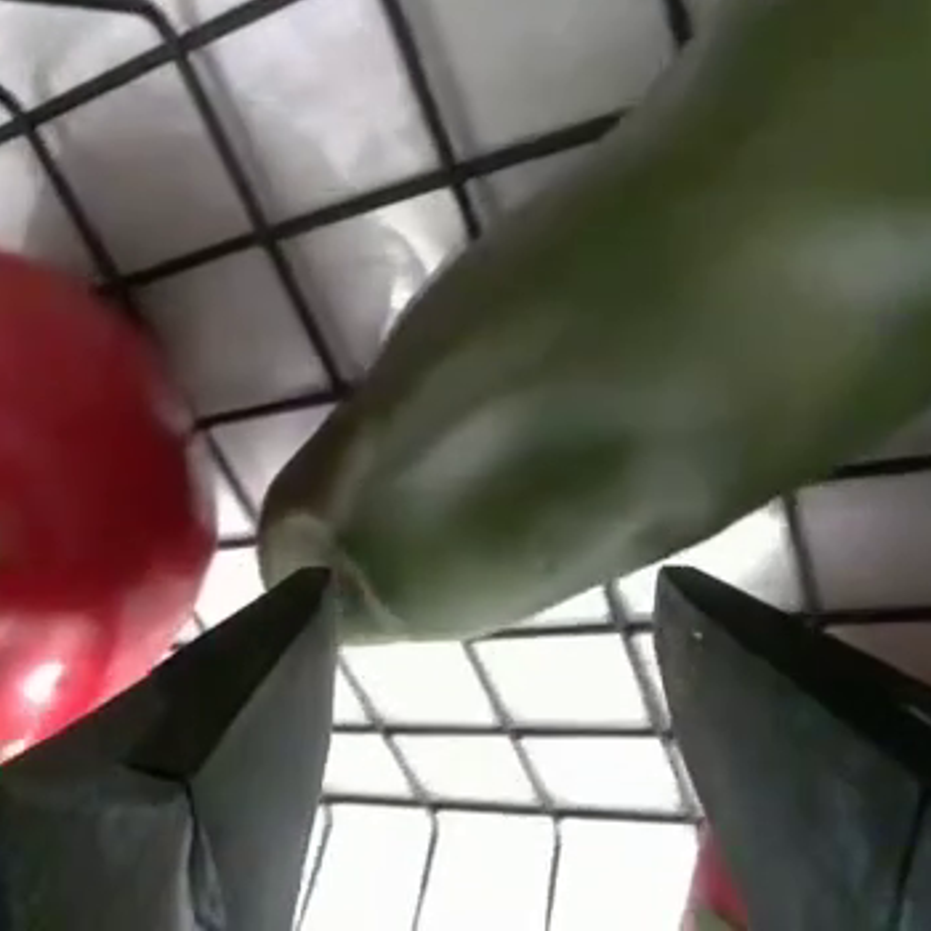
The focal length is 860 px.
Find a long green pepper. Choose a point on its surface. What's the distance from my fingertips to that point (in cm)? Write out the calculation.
Where the fingertips would meet: pixel (495, 611), depth ~ 11.0 cm
Long green pepper: pixel (754, 269), depth ~ 8.7 cm
Forward = object depth - fingertip depth = 8.7 - 11.0 = -2.3 cm
Right of the fingertips ~ 2.4 cm
Down from the fingertips ~ -3.8 cm
Total distance = sqrt(forward**2 + right**2 + down**2) = sqrt((-2.3)**2 + 2.4**2 + (-3.8)**2) = 5.0 cm
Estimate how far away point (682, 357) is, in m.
0.092
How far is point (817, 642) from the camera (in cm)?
8.1
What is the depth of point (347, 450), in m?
0.113
